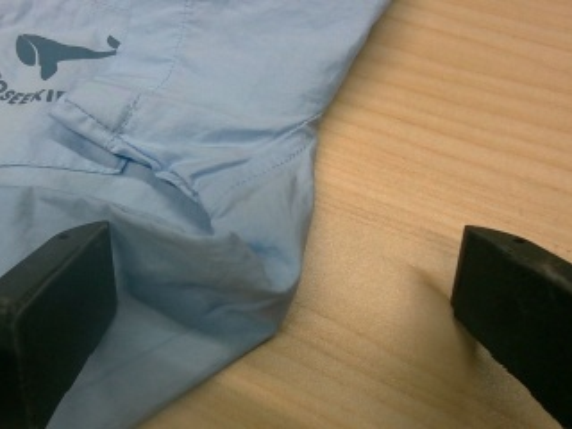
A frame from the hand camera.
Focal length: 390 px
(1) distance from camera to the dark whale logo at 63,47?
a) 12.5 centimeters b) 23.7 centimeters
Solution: a
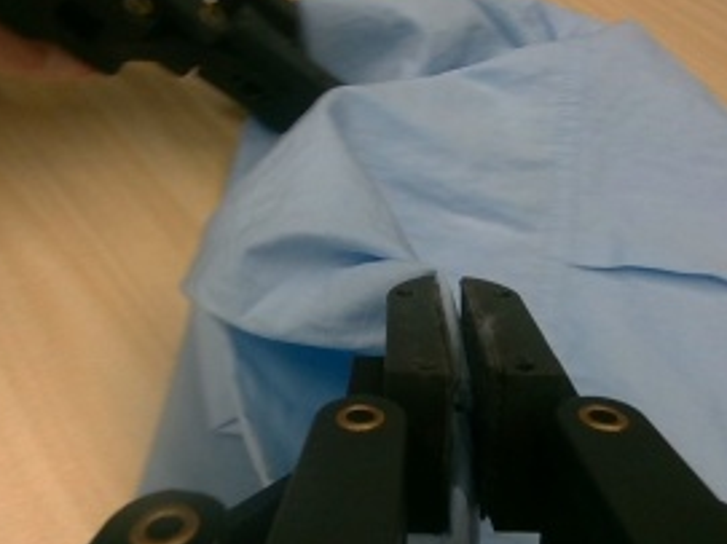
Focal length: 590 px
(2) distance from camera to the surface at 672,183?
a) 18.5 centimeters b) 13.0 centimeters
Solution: a
